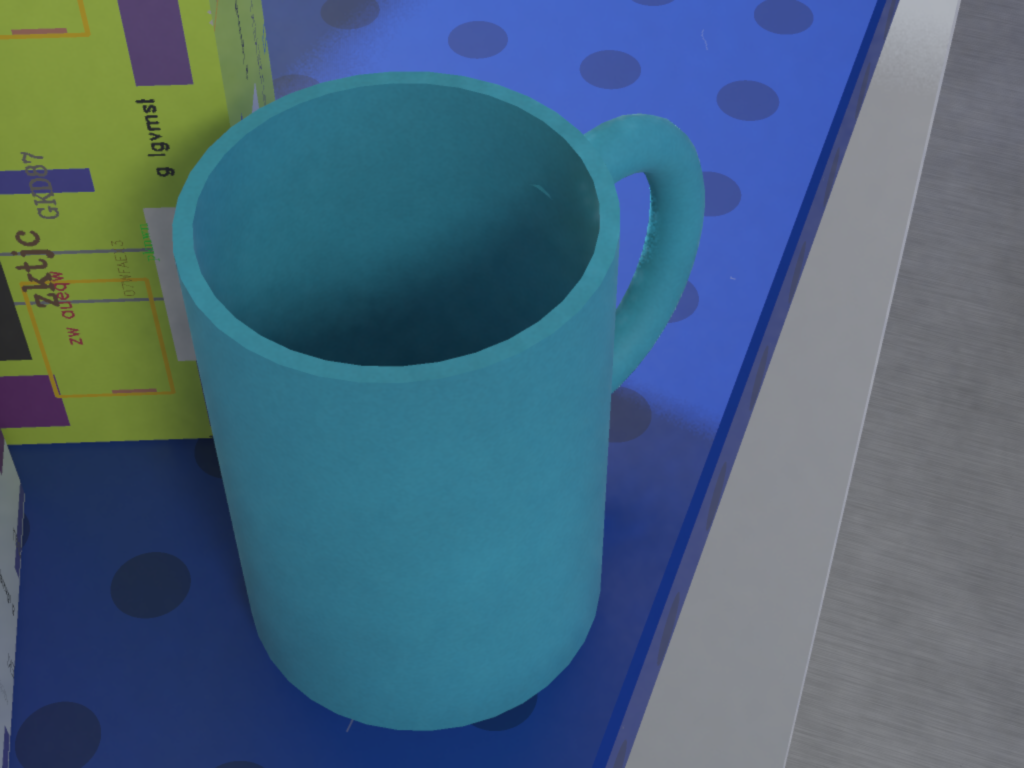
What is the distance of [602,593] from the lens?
1.074 ft

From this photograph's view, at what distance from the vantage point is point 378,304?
0.316m

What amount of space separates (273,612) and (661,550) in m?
0.078

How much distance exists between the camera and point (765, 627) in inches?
36.54

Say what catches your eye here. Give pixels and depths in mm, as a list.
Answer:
- mug (450, 469): 253 mm

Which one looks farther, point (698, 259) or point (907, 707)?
point (907, 707)

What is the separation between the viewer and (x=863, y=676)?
1212 millimetres

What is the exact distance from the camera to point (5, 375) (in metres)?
0.335

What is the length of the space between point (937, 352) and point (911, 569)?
0.717 feet

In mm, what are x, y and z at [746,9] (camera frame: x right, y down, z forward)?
(60, -95, 443)

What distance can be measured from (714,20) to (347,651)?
0.216m

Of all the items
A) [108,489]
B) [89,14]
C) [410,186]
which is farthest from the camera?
[108,489]

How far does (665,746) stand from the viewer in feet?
3.469

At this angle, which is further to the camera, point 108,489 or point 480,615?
point 108,489

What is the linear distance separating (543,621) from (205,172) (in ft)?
0.312

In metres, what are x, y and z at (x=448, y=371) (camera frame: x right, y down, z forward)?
(-0.009, -0.002, 0.238)

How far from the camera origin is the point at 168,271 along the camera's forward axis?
12.41 inches

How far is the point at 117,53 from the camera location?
278 millimetres
